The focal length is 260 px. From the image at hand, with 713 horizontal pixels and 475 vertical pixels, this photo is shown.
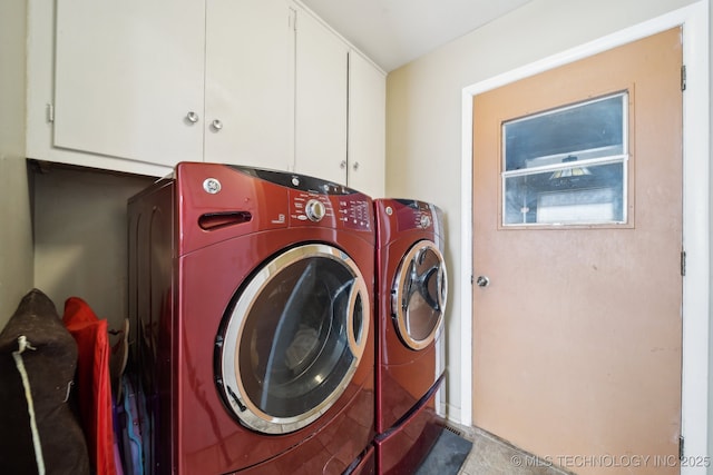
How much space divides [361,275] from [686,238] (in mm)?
1312

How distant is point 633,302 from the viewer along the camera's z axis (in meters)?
1.14

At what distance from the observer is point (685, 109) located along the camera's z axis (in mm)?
1030

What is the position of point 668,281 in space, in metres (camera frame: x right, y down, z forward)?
(1.29, 0.18, 1.07)

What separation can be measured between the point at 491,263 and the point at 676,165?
0.82 meters

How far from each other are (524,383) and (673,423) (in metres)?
0.52

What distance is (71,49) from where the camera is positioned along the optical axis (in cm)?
77

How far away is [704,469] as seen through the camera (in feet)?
3.30

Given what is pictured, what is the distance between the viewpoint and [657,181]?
1090 mm

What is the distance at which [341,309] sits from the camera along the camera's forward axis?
88 cm

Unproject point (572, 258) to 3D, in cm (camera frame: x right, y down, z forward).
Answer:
(107, 11, 129)

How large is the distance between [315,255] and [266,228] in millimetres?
165

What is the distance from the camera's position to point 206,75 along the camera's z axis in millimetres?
1026

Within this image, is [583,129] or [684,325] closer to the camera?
[684,325]

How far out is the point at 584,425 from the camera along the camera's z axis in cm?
125

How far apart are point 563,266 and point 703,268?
0.43m

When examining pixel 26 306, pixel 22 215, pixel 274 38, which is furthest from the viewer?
pixel 274 38

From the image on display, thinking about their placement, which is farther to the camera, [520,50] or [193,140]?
[520,50]

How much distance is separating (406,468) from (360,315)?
0.84 m

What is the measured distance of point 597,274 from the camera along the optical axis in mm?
1225

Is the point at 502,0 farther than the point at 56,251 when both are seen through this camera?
Yes

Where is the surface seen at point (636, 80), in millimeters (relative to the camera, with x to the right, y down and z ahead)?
(1225, -687, 1132)

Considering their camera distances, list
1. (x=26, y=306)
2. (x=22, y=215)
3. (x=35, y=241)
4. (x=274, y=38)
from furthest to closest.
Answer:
1. (x=274, y=38)
2. (x=35, y=241)
3. (x=22, y=215)
4. (x=26, y=306)
